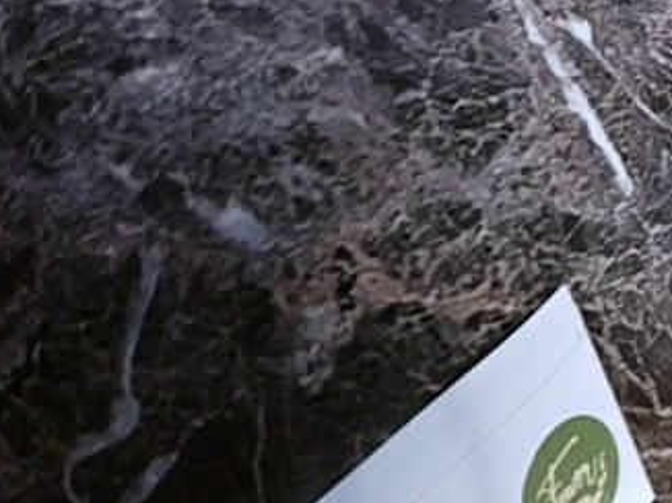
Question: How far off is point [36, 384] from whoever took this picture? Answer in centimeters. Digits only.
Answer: 10.3

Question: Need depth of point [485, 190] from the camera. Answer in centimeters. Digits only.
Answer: 14.3

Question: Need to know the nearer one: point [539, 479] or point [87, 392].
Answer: point [87, 392]

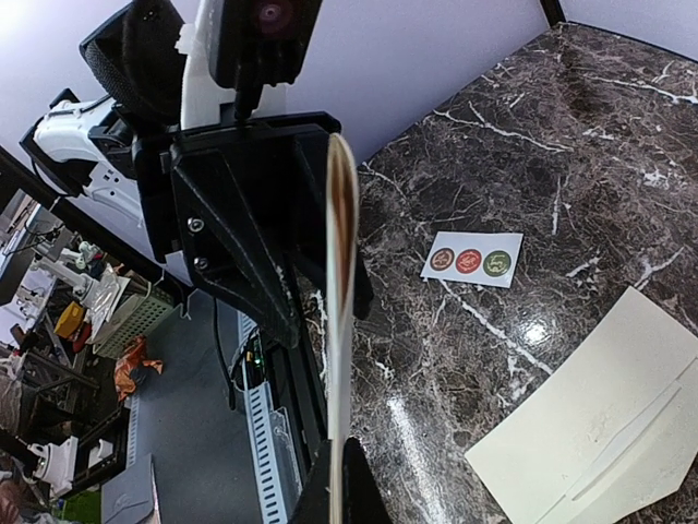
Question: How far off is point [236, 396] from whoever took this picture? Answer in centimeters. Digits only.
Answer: 51.3

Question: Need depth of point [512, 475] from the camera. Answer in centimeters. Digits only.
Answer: 25.5

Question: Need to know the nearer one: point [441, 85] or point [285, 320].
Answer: point [285, 320]

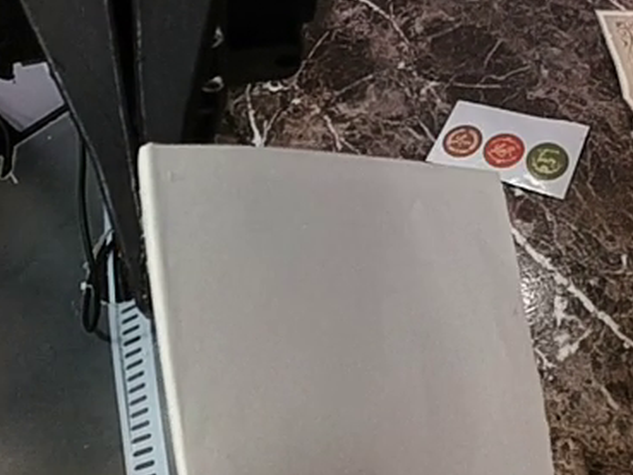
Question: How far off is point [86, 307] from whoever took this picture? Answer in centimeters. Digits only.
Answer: 49.6

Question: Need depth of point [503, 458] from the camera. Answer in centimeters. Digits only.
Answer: 12.0

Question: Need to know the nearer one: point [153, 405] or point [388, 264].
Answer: point [388, 264]

